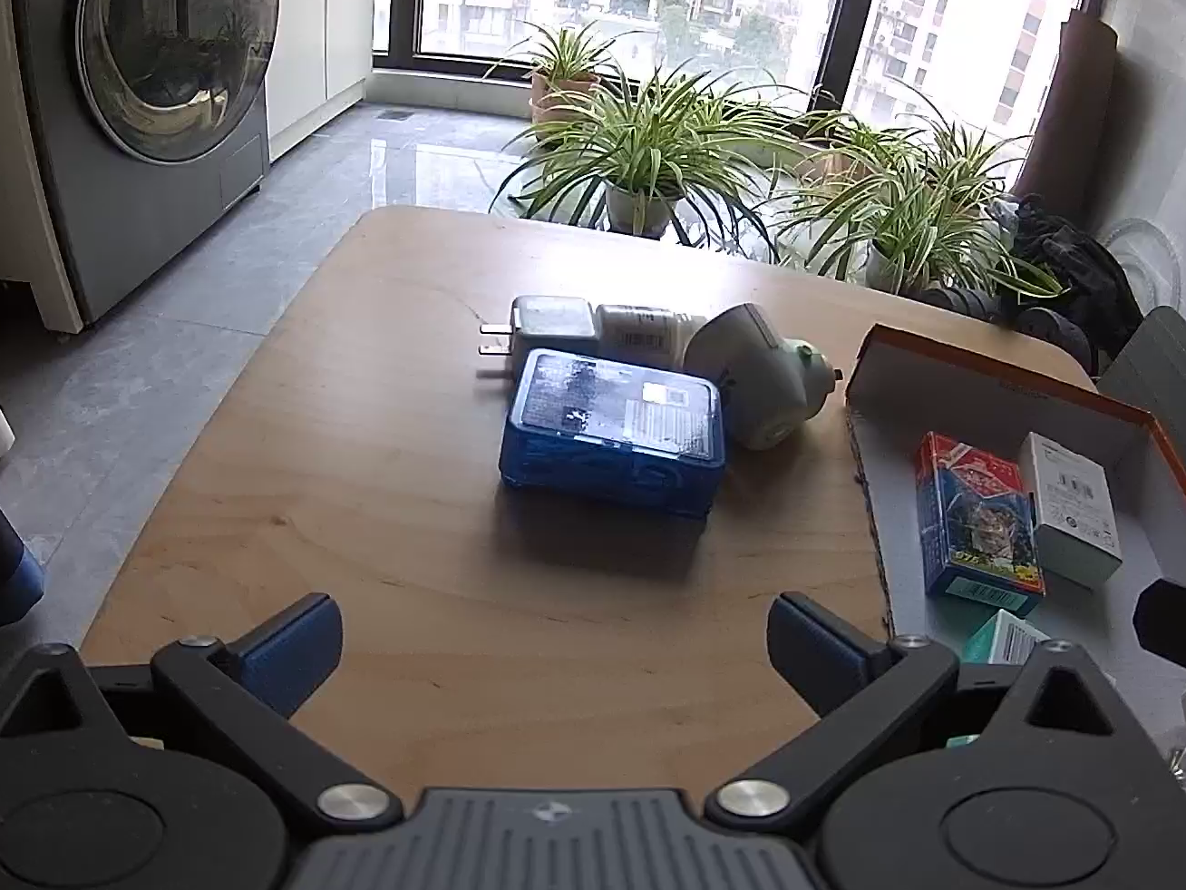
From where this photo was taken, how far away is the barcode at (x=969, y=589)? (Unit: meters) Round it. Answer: 0.25 m
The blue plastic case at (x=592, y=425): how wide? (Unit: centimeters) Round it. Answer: 8 cm
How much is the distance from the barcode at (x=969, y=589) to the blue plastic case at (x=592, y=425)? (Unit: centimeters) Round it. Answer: 18 cm
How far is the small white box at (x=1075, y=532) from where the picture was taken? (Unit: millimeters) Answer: 254 mm
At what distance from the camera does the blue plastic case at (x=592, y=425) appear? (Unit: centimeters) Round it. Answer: 26 cm
